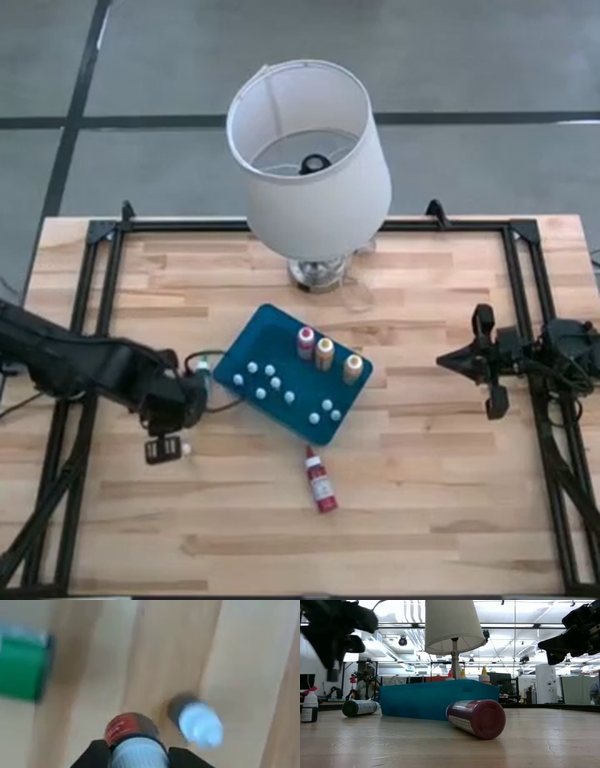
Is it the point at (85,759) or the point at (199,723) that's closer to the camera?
the point at (85,759)
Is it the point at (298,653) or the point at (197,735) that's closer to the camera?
the point at (197,735)
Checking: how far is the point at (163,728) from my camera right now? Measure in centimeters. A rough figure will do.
20 centimetres
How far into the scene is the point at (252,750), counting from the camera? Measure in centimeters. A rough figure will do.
22 centimetres
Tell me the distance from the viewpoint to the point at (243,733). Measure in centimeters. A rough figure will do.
21 centimetres
